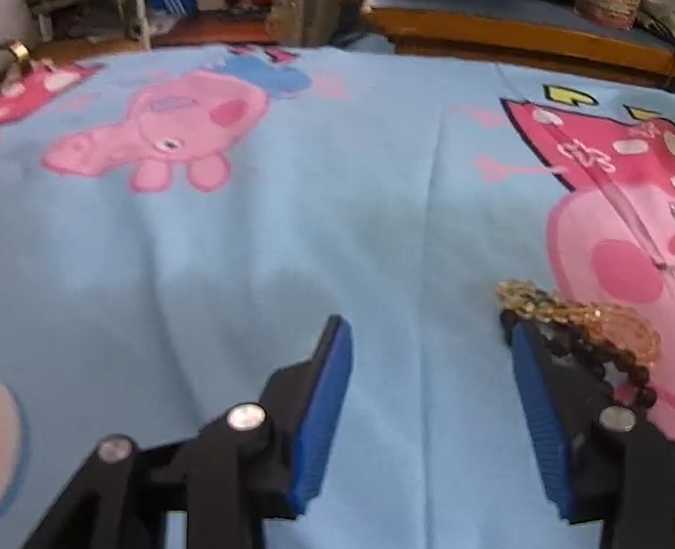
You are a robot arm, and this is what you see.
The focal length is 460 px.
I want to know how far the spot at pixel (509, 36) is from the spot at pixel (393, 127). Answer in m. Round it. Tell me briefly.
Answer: 0.25 m or so.
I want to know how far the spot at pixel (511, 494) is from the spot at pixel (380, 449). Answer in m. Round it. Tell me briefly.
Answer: 0.05 m or so.
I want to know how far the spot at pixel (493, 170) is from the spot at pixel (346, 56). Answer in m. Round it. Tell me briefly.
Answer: 0.22 m or so.
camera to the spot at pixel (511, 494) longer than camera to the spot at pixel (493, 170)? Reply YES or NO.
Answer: NO
